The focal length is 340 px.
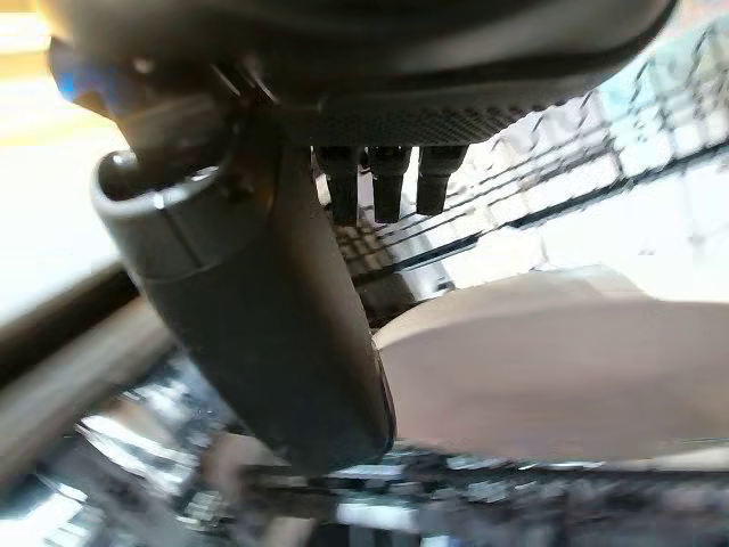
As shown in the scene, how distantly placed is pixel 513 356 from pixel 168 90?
0.441 feet

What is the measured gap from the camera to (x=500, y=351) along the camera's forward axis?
136mm

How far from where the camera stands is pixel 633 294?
0.12 metres

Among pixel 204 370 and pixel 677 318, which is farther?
pixel 677 318

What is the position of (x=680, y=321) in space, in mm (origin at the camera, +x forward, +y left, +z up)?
(123, -111, -13)

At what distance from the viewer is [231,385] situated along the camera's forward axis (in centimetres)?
7.5

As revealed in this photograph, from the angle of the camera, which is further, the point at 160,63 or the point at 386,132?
the point at 386,132

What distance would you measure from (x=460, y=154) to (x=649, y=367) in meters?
0.11

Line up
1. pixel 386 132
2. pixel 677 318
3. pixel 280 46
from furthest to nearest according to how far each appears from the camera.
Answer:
pixel 677 318 → pixel 386 132 → pixel 280 46

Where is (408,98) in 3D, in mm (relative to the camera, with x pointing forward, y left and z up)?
(61, -8, 33)

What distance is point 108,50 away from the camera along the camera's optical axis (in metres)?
0.05

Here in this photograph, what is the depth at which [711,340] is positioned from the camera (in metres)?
0.13

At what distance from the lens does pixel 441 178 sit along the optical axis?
130mm

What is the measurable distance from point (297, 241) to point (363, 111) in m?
0.03

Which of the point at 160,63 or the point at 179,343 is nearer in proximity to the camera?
the point at 160,63

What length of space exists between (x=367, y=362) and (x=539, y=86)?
6.6cm

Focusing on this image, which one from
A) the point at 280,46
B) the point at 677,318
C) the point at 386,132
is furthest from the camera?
the point at 677,318

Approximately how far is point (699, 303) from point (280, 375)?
139mm

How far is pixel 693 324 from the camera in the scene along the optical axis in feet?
0.40

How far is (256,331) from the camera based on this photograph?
0.06 metres

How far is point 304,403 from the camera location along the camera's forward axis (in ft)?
0.26

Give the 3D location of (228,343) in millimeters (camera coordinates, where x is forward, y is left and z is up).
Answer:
(65, 26, -11)
